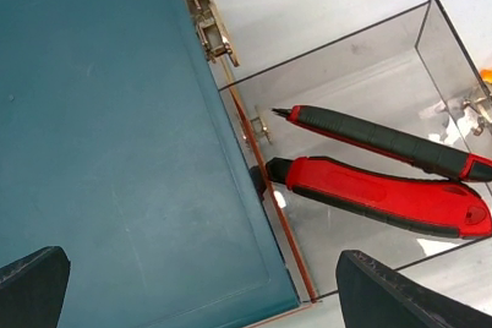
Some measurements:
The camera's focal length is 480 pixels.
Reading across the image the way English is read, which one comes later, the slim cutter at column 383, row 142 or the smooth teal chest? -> The slim cutter.
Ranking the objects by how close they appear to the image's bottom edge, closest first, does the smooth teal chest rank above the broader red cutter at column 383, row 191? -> No.
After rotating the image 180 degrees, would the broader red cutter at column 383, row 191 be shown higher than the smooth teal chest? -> Yes.
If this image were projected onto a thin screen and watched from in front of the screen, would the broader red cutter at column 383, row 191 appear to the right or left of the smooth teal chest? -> Right.
